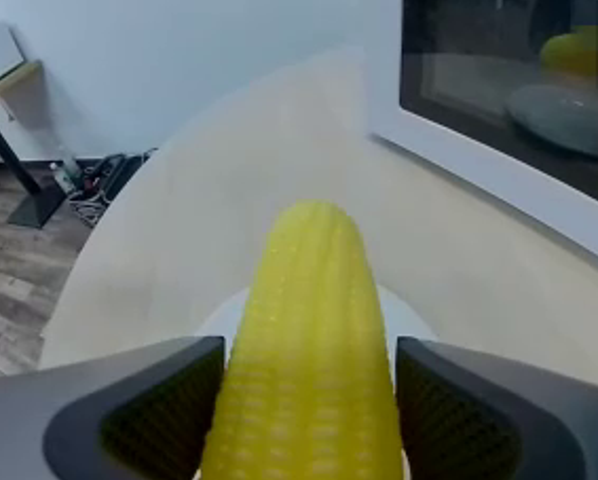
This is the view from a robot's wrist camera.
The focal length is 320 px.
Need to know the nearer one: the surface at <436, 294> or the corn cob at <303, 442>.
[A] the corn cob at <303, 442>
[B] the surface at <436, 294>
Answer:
A
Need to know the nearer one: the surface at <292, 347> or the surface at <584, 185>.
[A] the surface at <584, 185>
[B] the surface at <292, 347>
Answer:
B
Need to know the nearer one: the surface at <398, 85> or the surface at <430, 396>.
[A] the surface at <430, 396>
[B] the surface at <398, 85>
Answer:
A
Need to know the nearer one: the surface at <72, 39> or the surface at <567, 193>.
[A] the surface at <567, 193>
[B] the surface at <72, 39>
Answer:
A
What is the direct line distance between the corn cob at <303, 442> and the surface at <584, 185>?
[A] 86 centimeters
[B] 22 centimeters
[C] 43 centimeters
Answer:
B
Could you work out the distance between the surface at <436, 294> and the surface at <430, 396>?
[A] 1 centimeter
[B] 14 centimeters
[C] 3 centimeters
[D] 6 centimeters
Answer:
B
